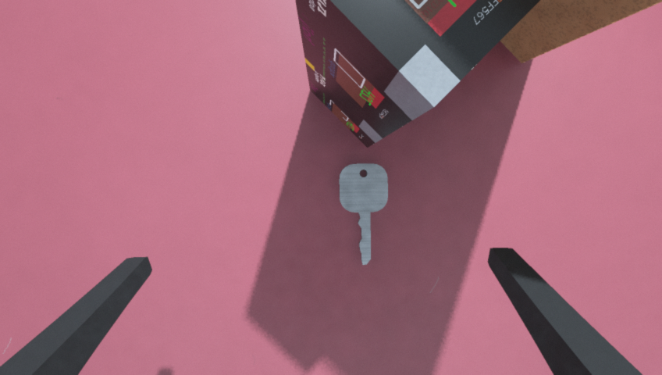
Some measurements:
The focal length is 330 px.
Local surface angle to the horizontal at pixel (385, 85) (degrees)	90
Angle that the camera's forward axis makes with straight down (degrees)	3
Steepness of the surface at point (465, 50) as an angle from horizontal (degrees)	0
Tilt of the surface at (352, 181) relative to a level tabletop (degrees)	0
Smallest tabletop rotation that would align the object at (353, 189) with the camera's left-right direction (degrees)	89
